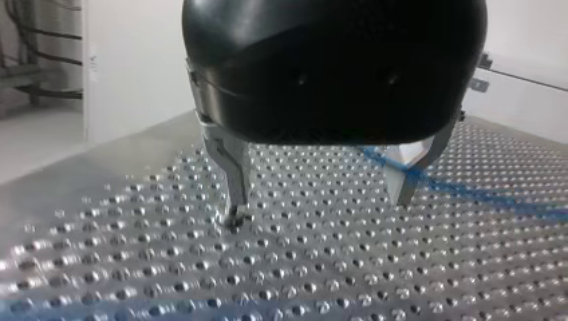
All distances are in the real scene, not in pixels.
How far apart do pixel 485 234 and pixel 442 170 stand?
0.12m

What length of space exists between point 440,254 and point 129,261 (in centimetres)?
21.2

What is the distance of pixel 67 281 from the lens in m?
0.20

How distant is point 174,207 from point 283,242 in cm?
7.7

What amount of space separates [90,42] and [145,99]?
11.11 inches

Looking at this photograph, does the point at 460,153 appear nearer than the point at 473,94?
Yes

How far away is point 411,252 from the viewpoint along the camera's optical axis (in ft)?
0.96

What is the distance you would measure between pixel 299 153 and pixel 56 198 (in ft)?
0.70

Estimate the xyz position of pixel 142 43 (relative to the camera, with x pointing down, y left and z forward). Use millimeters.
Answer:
(-451, 506, 1417)

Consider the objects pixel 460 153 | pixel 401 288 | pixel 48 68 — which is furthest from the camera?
pixel 48 68

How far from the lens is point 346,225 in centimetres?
30.7

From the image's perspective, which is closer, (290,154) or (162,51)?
(290,154)

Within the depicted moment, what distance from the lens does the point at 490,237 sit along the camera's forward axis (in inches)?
13.12

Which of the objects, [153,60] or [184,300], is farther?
[153,60]

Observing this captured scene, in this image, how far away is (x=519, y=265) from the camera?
30.6 centimetres

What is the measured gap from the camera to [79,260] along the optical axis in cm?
21.9

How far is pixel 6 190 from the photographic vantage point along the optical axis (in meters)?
0.26

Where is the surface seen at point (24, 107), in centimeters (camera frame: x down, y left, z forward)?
(-29.9, 120.5, 186.3)

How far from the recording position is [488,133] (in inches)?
23.87

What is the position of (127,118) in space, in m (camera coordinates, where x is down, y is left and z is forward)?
(-0.211, 0.618, 1.570)

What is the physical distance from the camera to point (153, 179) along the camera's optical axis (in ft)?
0.99

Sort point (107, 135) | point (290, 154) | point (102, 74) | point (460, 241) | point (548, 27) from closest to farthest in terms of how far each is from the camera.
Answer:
point (460, 241) → point (290, 154) → point (548, 27) → point (102, 74) → point (107, 135)

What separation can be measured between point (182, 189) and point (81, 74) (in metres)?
1.82
